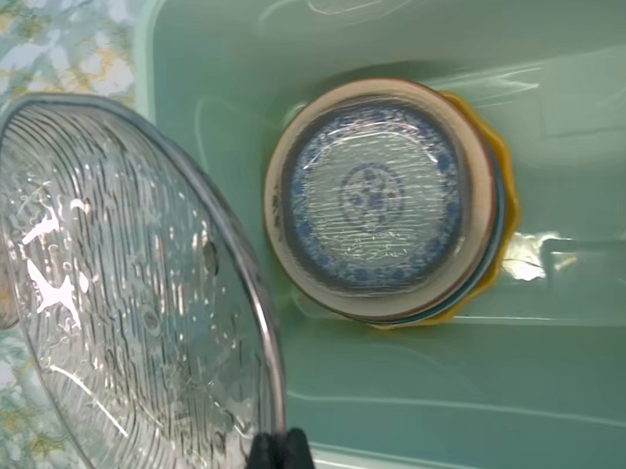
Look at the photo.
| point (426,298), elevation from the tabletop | 6.5 centimetres |
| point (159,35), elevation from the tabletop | 18.9 centimetres |
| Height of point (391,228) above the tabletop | 5.3 centimetres |
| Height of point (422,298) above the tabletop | 6.4 centimetres |
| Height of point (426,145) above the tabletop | 5.5 centimetres |
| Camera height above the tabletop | 37.6 centimetres |
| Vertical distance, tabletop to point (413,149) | 5.3 centimetres |
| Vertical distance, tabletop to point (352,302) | 6.2 centimetres |
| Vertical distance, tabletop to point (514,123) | 0.0 centimetres |
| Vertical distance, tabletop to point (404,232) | 5.4 centimetres |
